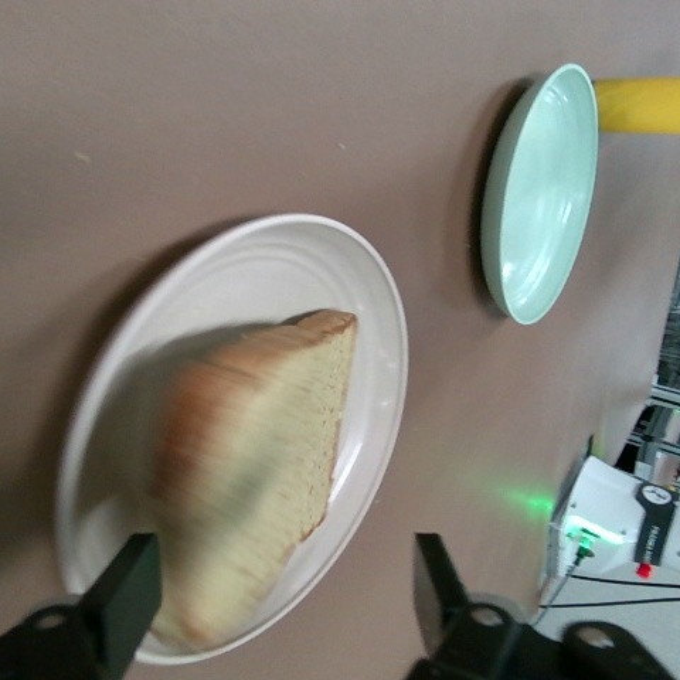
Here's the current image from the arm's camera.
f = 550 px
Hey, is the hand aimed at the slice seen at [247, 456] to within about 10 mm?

no

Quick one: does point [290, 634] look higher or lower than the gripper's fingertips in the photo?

In the photo, point [290, 634] appears lower than the gripper's fingertips.

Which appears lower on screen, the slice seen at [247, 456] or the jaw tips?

The jaw tips are lower in the image.

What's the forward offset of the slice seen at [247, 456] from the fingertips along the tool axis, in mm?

About 40 mm, forward only.

